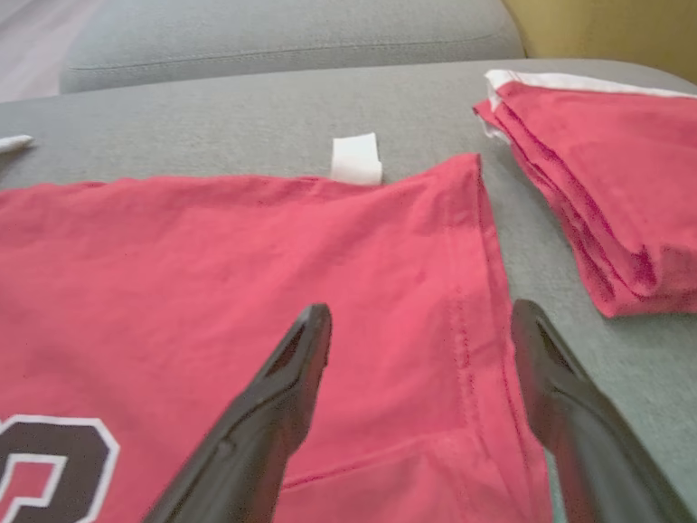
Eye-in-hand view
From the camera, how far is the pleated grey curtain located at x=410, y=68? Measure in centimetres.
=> I don't see any pleated grey curtain in this image.
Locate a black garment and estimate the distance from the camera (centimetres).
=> I can't find the black garment in this picture.
